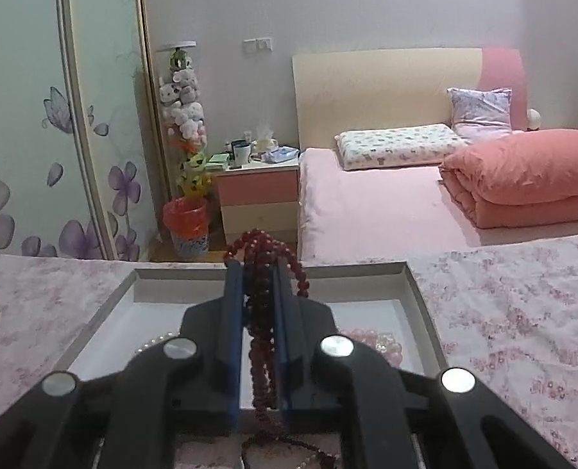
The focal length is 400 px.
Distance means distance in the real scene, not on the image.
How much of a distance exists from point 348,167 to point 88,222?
125.2cm

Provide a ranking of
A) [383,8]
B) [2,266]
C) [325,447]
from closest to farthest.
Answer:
[325,447] < [2,266] < [383,8]

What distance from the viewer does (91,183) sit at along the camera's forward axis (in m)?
1.598

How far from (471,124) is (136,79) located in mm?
1978

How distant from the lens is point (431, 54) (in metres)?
2.066

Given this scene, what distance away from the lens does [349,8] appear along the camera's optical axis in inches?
80.02

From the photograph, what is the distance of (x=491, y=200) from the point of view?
1159 millimetres

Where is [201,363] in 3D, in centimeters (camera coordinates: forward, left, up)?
(8.1, 1.8, -2.9)

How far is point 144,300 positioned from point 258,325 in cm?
38.4

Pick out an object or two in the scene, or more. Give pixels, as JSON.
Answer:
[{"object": "dark bead bracelet", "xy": [291, 462]}, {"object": "dark red bead necklace", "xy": [258, 366]}]

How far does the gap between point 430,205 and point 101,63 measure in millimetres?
1637

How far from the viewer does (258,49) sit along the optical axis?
7.064 feet

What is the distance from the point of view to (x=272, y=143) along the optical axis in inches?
88.72

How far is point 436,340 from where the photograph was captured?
0.317 m

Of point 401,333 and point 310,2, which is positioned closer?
point 401,333

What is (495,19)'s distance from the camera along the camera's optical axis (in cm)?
199.2

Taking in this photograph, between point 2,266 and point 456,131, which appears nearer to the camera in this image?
point 2,266

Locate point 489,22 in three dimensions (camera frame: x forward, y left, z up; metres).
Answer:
(2.004, -1.317, 1.277)
